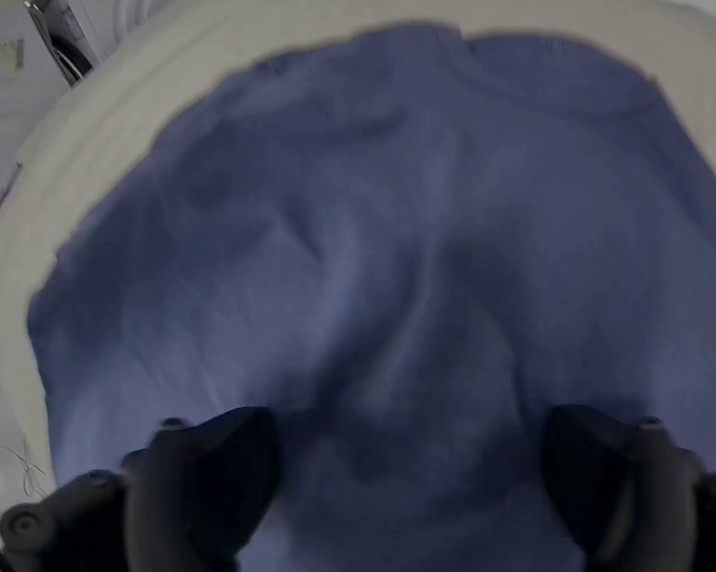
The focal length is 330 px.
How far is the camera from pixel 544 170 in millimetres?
163

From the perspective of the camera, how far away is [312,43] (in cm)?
24.1

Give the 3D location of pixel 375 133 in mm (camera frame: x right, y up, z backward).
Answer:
(9, 97, -193)

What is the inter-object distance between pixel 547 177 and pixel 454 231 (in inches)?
2.71

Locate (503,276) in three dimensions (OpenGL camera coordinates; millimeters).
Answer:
(71, 4, -148)

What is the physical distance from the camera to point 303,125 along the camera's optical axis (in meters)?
0.204

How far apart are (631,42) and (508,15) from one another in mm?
140

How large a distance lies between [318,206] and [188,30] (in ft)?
1.567

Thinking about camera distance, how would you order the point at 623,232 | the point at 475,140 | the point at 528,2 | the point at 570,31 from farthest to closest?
the point at 528,2 > the point at 570,31 > the point at 475,140 > the point at 623,232

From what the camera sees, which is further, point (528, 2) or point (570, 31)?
point (528, 2)

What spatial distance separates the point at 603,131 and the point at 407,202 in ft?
0.512

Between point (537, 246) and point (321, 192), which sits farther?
point (321, 192)

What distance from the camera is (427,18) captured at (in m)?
0.236

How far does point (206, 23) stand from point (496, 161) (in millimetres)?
503

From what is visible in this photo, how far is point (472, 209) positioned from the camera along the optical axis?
0.533 feet

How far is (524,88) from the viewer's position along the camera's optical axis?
0.192m

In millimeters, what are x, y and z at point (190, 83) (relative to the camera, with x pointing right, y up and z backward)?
(-172, 190, -256)

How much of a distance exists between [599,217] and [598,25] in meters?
0.279

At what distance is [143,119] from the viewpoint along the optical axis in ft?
0.812

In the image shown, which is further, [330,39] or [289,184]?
[330,39]

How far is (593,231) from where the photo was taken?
0.145m

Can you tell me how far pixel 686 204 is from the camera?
0.133 m

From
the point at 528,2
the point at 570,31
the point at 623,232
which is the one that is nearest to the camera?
the point at 623,232
